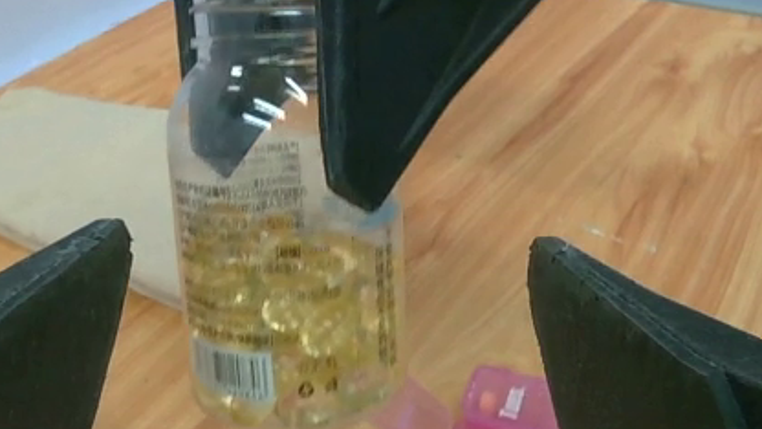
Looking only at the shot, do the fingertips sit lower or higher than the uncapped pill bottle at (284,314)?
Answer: higher
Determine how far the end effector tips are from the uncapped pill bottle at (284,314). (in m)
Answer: about 0.018 m
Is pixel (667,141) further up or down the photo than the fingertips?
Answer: up
